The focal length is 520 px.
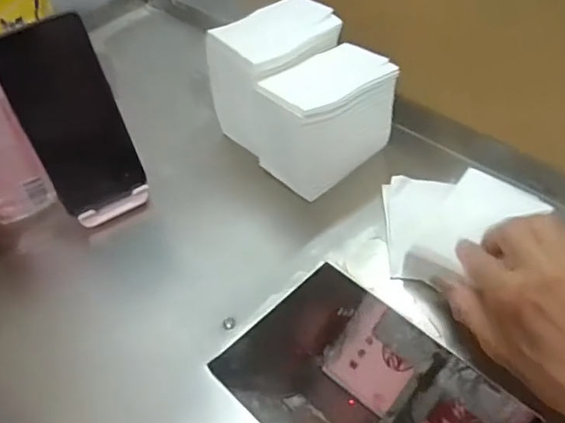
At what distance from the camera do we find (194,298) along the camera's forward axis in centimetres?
49.0

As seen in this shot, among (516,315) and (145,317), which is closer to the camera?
(516,315)

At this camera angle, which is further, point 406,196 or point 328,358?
point 328,358

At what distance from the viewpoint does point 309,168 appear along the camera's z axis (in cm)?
42.9

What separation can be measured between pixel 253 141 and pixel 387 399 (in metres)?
0.264

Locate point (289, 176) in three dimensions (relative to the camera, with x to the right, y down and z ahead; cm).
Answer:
(0.6, -3.0, 45.9)

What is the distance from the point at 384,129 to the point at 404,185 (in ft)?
0.174

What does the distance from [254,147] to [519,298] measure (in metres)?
0.262

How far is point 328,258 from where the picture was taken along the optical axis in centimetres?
42.4

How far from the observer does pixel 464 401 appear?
463 mm

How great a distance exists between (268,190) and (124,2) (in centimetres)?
41.6

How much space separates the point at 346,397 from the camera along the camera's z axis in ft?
1.659

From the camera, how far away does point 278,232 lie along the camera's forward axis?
48.2 cm

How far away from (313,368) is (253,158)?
0.688 feet

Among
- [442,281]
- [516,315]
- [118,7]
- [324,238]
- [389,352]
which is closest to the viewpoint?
[516,315]

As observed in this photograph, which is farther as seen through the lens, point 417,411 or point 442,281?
point 417,411

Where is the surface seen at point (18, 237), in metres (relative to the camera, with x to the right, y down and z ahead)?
(-0.252, 0.025, 0.482)

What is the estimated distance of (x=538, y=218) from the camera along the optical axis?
0.356 metres

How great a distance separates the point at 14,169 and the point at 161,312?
0.601 feet

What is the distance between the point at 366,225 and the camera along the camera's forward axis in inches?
17.51

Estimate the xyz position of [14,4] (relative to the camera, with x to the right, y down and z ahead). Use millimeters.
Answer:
(-240, -186, 444)

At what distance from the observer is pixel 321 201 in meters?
0.489

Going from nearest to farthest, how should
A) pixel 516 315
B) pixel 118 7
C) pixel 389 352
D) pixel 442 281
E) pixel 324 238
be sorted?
pixel 516 315 → pixel 442 281 → pixel 324 238 → pixel 389 352 → pixel 118 7
